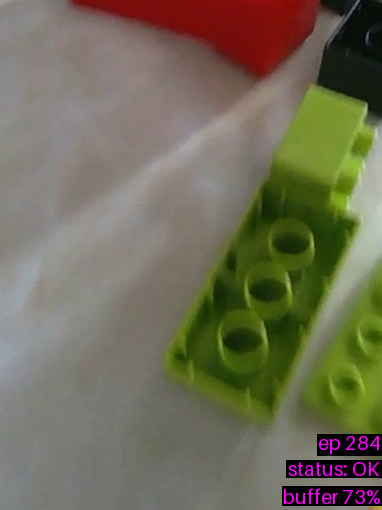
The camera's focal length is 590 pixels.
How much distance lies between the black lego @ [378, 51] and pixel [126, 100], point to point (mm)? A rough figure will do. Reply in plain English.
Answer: Between the black lego @ [378, 51] and pixel [126, 100], the distance is 91 mm.
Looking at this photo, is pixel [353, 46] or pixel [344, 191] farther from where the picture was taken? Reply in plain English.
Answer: From the camera's viewpoint, the farther of pixel [353, 46] and pixel [344, 191] is pixel [353, 46].
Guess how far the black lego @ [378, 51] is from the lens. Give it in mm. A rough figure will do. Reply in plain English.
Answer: The camera depth at the black lego @ [378, 51] is 196 mm.
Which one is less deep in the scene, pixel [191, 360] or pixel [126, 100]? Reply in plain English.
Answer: Of pixel [191, 360] and pixel [126, 100], the lower depth value goes to pixel [191, 360].
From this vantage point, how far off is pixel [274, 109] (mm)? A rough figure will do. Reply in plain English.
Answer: Relative to the camera, pixel [274, 109] sits at a depth of 214 mm.
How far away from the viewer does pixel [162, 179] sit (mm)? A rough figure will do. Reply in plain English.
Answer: Looking through the camera, pixel [162, 179] is about 201 mm away.
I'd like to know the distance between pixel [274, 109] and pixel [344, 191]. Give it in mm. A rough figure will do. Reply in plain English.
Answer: The Euclidean distance from pixel [274, 109] to pixel [344, 191] measures 58 mm.
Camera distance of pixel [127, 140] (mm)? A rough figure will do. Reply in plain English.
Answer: The distance from the camera to pixel [127, 140] is 209 mm.
